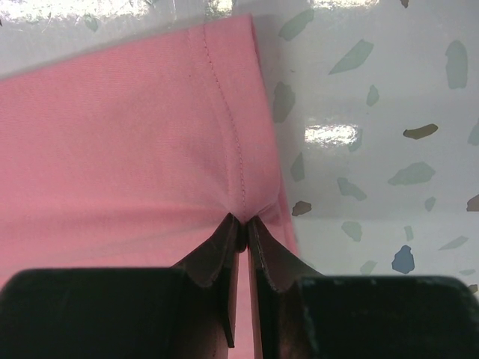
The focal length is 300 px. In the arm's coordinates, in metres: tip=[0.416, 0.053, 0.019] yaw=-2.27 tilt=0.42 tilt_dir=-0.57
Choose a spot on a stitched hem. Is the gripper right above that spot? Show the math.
Stitched hem: pixel (235, 130)
Where the gripper would land: (242, 219)
Gap right in the image ≈ -0.002 m
Gap up in the image ≈ 0.046 m
Image right, in the arm's axes = (cos(yaw), sin(yaw)) = (cos(-2.27), sin(-2.27)) = (-0.644, -0.765)
Image up, in the arm's axes = (-sin(yaw), cos(yaw)) = (0.765, -0.644)
Move = gap right × image right + gap up × image up = -0.002 × (-0.644, -0.765) + 0.046 × (0.765, -0.644) = (0.036, -0.028) m
Goal = tip + move = (0.416, 0.053) + (0.036, -0.028) = (0.452, 0.025) m
Length of the move = √(0.036² + (-0.028)²) = 0.046 m
Lined up (within 0.02 m)? 0.046 ≥ 0.02, so no
